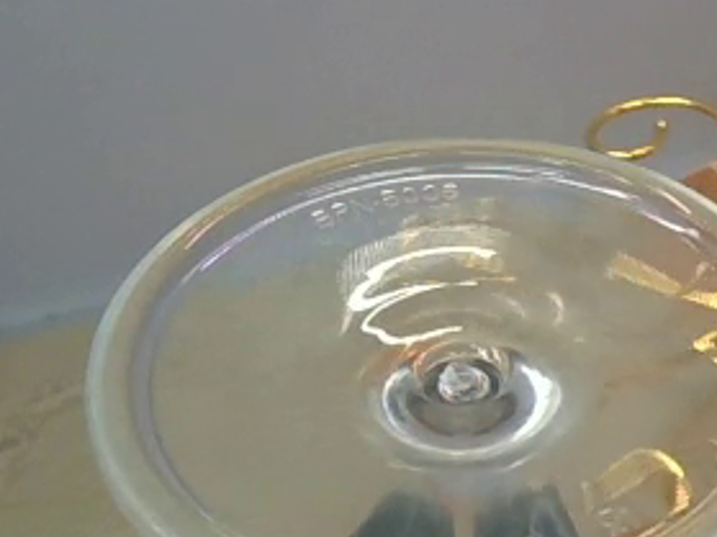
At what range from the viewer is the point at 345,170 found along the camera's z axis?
0.115m

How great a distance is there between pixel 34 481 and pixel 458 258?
2.227 ft

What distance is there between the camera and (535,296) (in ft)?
0.350

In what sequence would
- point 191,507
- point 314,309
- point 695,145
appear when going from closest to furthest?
point 191,507, point 314,309, point 695,145

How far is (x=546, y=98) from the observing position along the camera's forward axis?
32.03 inches

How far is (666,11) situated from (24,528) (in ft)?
1.982

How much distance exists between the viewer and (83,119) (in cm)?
76.9

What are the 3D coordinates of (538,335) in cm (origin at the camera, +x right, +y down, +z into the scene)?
(1.9, 0.7, 10.3)

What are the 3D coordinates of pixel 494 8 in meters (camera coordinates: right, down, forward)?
(0.104, -0.195, 0.755)

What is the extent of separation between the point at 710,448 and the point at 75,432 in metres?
0.719

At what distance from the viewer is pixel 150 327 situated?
0.336 ft

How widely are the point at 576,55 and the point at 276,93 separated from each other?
0.779 feet

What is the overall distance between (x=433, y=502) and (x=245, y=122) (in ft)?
2.361

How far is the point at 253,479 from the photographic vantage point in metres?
0.089

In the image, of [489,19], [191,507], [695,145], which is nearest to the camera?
[191,507]

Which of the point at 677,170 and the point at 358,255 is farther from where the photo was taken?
the point at 677,170

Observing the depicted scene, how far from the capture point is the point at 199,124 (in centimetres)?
78.5

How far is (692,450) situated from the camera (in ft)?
0.289

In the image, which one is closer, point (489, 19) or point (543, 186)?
point (543, 186)

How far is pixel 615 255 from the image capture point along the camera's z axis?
4.26 inches

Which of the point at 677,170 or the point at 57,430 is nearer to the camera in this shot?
the point at 57,430

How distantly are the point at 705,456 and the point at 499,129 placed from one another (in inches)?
29.85

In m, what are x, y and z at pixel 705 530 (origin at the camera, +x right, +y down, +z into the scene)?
(0.029, 0.022, 0.079)
